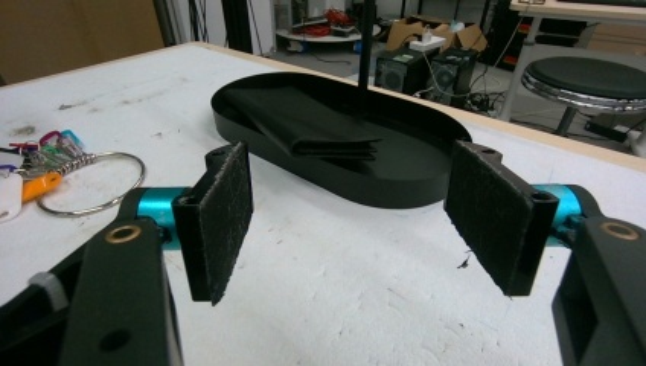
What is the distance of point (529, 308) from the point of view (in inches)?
7.85

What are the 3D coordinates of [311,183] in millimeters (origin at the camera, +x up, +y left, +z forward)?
(-1, 10, 298)

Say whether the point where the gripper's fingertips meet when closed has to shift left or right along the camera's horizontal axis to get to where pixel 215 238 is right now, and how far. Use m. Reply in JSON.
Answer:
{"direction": "left", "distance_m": 0.036}

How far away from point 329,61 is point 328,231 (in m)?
2.536

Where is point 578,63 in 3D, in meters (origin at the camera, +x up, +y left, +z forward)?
(0.346, -0.743, 0.956)

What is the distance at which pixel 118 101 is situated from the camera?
1.462 feet

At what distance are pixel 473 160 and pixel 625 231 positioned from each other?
0.129 ft

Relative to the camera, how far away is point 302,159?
0.952 feet

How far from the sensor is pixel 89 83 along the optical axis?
19.74 inches

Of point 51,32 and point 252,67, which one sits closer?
point 252,67

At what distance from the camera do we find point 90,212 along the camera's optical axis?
267 mm

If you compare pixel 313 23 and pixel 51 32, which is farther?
pixel 313 23

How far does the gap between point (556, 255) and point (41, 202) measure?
40.7 cm

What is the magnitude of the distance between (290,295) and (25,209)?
0.238 m

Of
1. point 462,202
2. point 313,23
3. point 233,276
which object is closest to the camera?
point 462,202

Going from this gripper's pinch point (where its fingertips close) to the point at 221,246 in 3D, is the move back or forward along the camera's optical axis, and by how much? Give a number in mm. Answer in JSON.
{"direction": "back", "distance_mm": 25}

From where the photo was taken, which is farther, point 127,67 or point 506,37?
point 506,37

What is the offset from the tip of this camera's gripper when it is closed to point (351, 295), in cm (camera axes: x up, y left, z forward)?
(-6.4, -0.9, 9.5)

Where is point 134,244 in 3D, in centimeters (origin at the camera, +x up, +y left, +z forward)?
(-1.3, 3.8, 6.7)

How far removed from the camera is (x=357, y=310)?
0.199 metres

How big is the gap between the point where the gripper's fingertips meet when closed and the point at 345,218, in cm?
15.2

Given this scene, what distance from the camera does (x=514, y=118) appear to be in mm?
1843

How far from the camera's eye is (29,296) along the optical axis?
63mm

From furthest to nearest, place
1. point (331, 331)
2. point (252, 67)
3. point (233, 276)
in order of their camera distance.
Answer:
point (252, 67), point (233, 276), point (331, 331)

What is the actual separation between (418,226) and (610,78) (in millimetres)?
959

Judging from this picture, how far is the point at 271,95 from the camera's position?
15.55 inches

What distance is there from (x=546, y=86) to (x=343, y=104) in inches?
29.40
